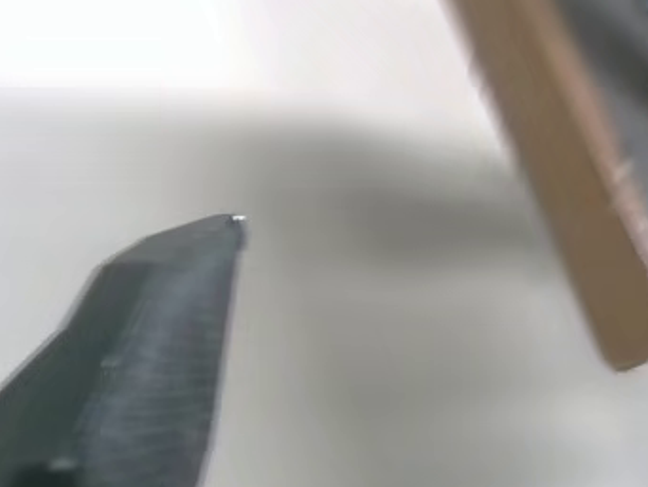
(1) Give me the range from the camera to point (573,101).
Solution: Roughly 16.9 centimetres.
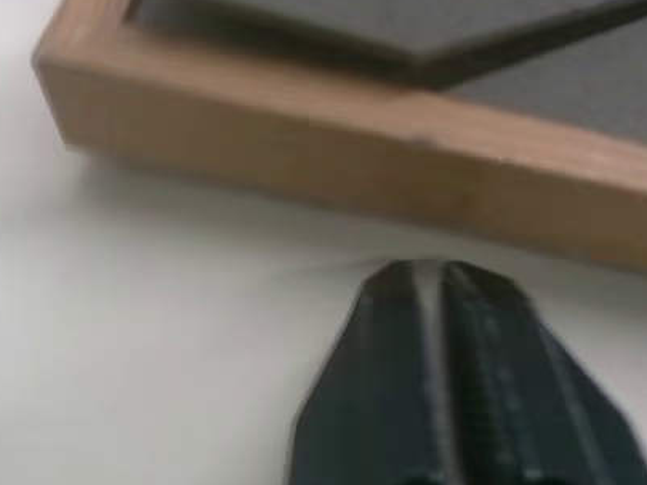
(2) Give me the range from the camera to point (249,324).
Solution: Roughly 9.8 centimetres.
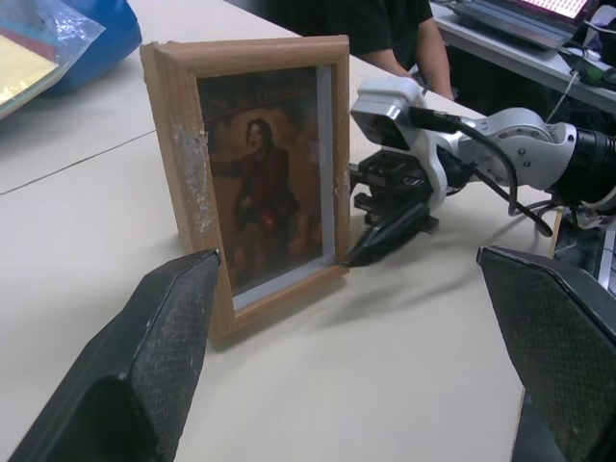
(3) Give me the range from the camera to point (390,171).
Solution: Roughly 28.9 centimetres.
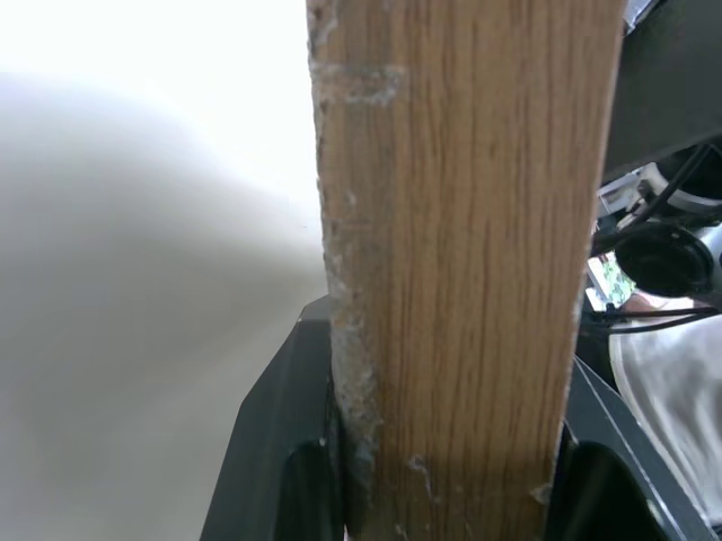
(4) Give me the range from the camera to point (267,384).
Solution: Roughly 6.5 centimetres.
